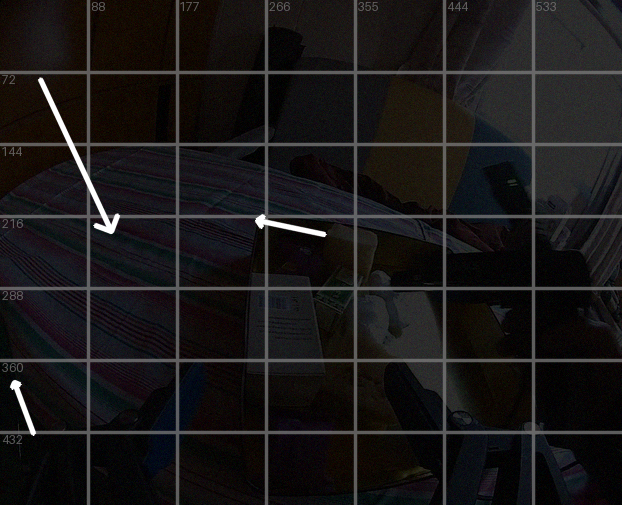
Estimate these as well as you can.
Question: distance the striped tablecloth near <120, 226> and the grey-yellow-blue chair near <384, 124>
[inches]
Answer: 37.2

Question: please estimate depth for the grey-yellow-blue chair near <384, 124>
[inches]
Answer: 36.8

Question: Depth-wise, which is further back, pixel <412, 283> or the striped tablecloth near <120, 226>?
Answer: striped tablecloth near <120, 226>

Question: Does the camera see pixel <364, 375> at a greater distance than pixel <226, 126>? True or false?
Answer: false

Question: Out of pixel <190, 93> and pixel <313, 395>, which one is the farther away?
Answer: pixel <190, 93>

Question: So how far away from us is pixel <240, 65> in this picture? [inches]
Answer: 42.9

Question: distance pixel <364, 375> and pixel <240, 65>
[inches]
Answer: 56.3

